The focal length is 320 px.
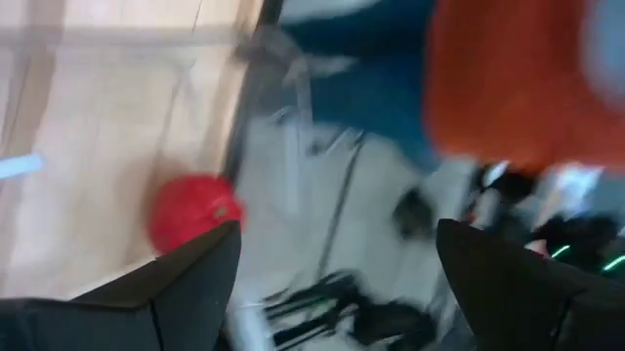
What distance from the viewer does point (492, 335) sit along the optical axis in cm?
7.9

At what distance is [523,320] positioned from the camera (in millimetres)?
70

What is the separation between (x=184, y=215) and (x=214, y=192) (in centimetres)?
2.5

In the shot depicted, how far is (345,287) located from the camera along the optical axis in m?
0.48

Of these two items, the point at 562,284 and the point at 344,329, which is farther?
the point at 344,329

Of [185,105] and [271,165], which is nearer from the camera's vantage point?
[185,105]

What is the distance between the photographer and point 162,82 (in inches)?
8.75

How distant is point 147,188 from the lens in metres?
0.23

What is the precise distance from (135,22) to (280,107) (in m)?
0.14

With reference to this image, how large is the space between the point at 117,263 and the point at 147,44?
6.27 inches

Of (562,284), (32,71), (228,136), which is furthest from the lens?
(228,136)

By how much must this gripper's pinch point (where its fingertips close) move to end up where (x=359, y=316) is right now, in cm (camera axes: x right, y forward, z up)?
(5.3, 33.5, -17.6)

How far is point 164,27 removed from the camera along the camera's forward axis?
21.3 centimetres

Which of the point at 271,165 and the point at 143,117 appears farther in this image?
the point at 271,165

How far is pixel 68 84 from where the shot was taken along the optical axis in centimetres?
18.3

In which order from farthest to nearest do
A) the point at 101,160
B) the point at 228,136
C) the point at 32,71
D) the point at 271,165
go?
the point at 271,165 → the point at 228,136 → the point at 101,160 → the point at 32,71

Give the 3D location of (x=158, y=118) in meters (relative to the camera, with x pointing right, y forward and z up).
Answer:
(-0.112, 0.227, 0.043)

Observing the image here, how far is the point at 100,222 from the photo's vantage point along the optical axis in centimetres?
21.7

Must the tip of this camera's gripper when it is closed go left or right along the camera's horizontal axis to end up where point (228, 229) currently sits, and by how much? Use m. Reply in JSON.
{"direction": "left", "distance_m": 0.036}

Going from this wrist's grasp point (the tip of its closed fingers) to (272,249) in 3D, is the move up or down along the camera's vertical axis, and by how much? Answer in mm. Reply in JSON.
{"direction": "down", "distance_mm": 58}

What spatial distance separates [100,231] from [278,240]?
176 mm

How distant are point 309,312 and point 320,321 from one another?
0.04 metres

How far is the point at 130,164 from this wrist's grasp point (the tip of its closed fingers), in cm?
18.1

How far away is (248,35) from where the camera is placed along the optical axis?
0.865 ft

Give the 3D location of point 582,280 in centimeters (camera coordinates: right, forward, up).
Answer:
(5.5, 6.4, -2.1)

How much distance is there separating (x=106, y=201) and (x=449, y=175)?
69.83 inches

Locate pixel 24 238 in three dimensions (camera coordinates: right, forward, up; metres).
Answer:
(-0.173, 0.187, -0.036)
